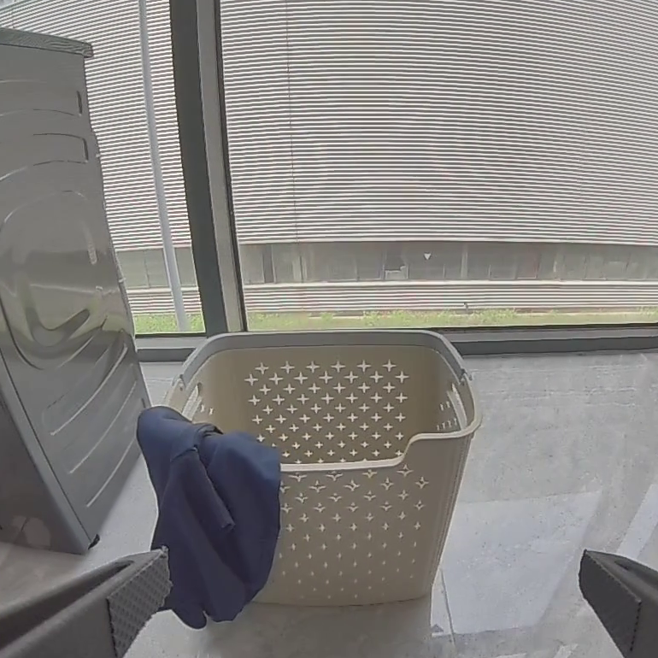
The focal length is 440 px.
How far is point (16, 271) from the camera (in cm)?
52.3
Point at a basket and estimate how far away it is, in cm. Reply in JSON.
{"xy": [370, 422], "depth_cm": 74.0}
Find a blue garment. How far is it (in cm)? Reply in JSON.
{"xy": [216, 481], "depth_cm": 43.5}
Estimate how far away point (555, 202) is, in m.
1.215
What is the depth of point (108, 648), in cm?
6.9
